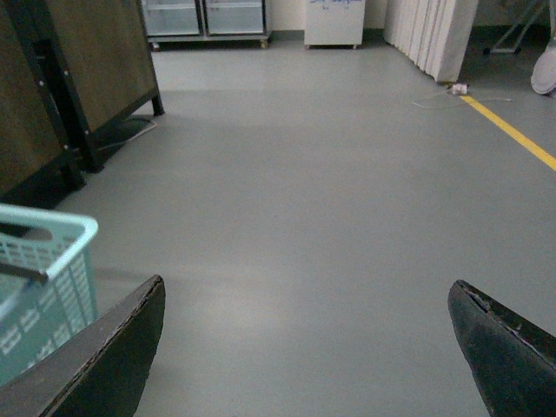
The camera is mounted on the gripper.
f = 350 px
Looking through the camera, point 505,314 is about 8.1 cm away.
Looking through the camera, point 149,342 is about 8.8 cm away.
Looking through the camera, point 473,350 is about 8.8 cm away.
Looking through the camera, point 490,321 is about 8.2 cm away.
